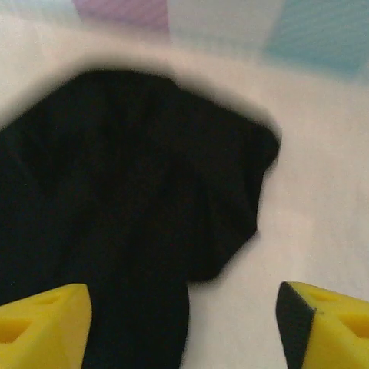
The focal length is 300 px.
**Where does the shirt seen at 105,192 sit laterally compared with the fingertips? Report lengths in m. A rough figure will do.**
0.06 left

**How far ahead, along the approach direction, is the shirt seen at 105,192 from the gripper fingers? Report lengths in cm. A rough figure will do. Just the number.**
14

